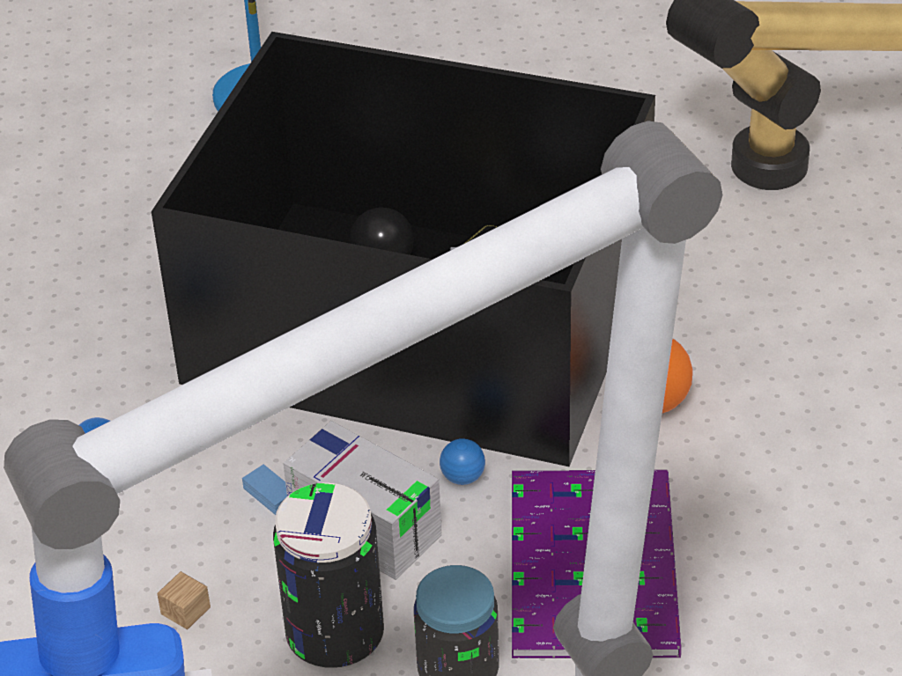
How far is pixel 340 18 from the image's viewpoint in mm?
2576

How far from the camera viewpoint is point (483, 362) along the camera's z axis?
1960mm

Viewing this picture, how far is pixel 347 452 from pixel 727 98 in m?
0.748

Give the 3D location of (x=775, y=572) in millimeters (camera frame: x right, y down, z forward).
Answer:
(290, 209, 1913)

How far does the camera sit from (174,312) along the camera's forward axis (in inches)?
80.63

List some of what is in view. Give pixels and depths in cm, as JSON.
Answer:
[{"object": "ball", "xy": [462, 461], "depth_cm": 197.4}]

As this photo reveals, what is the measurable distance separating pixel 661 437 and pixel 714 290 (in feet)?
0.723

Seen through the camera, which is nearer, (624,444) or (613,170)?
(613,170)

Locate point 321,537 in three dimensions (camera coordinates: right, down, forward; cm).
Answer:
(-10.6, 16.4, 175.7)

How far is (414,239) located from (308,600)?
1.910ft

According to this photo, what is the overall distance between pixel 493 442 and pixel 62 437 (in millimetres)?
792

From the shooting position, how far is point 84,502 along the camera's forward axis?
1266 millimetres

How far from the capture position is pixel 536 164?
7.117 feet

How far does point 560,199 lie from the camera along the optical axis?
1.326 metres

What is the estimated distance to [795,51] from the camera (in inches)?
98.34

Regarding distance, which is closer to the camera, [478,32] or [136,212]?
[136,212]

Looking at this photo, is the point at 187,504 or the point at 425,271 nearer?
the point at 425,271

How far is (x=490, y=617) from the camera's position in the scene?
1.777 m
